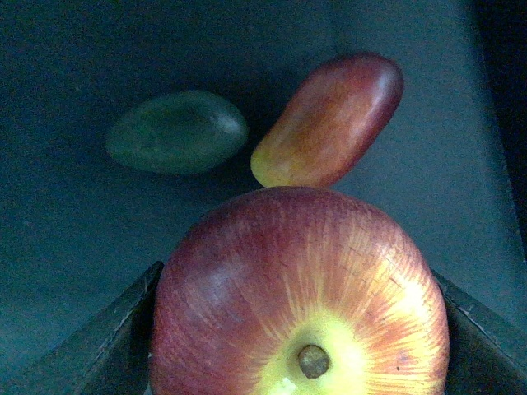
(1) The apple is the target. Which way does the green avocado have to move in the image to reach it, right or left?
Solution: right
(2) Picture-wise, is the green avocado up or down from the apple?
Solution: up
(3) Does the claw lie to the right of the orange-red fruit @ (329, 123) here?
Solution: Nope
